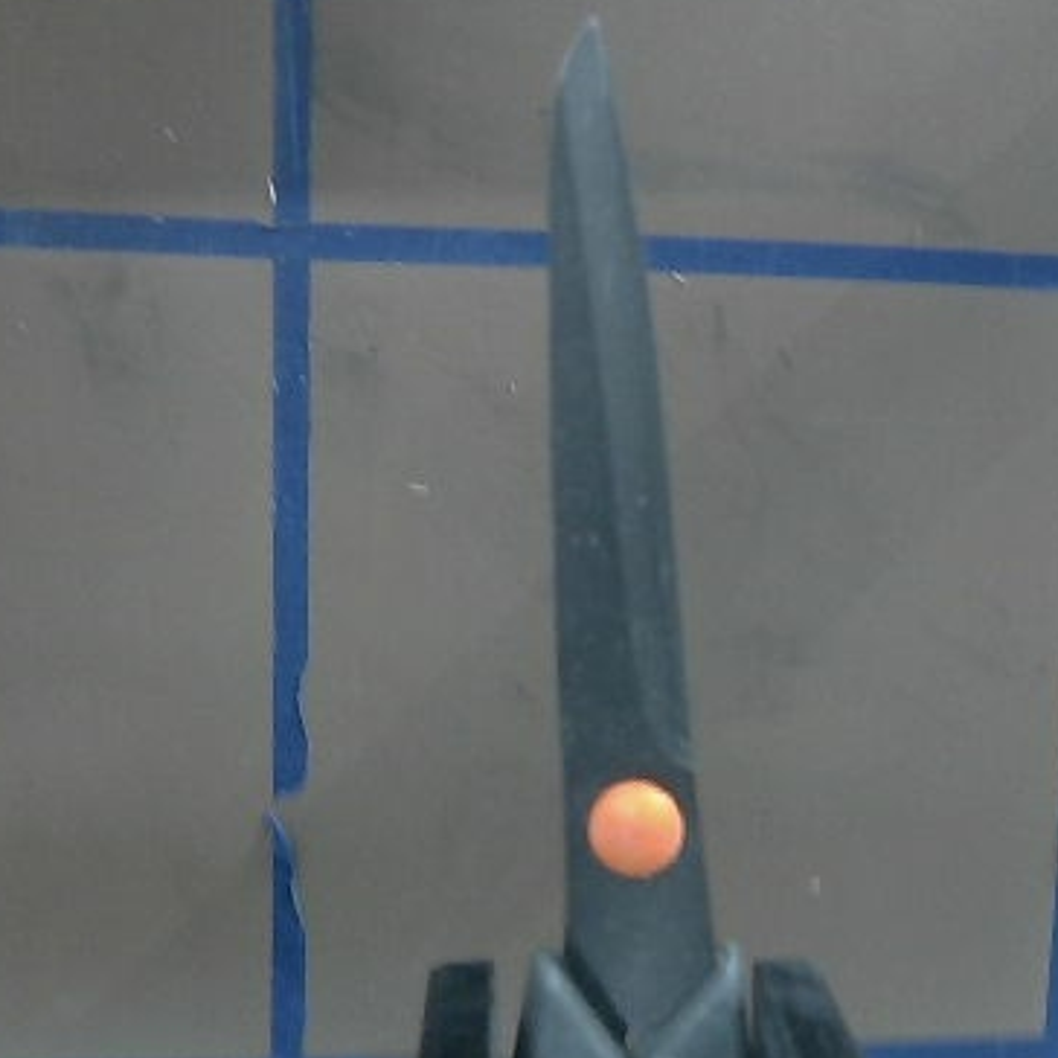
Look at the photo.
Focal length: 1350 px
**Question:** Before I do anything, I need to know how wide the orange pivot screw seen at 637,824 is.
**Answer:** Around 1.0 cm across.

